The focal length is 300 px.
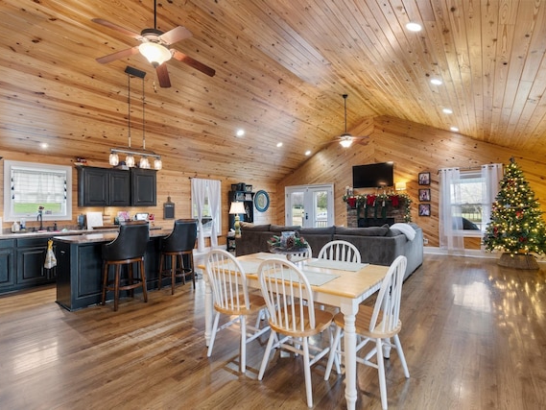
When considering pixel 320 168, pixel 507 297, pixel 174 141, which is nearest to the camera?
pixel 507 297

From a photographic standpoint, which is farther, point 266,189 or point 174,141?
point 266,189

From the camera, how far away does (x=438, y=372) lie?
2309mm

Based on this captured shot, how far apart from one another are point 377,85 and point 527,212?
152 inches

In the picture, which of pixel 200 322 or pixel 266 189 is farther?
pixel 266 189

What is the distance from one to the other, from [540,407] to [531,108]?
3949 millimetres

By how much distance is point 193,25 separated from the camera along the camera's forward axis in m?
3.90

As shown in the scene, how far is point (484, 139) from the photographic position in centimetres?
704

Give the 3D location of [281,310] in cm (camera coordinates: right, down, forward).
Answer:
(7, 84, 238)

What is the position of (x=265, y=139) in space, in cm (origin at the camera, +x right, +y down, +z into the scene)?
(-19, -166, 760)

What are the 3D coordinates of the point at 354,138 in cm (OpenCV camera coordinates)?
(177, -144, 646)

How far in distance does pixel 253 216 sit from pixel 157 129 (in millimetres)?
4425

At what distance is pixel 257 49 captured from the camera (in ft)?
15.0

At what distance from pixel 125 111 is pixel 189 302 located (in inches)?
136

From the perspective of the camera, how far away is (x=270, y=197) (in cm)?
1042

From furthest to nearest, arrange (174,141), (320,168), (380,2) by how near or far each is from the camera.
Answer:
1. (320,168)
2. (174,141)
3. (380,2)

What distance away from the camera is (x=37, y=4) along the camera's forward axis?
316 centimetres

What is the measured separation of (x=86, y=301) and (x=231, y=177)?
18.5 feet

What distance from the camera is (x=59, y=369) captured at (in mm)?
2440

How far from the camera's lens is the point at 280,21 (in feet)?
12.4

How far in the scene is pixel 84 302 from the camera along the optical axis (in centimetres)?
390

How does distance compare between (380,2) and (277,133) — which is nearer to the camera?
(380,2)

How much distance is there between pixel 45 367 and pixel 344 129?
8.28 metres
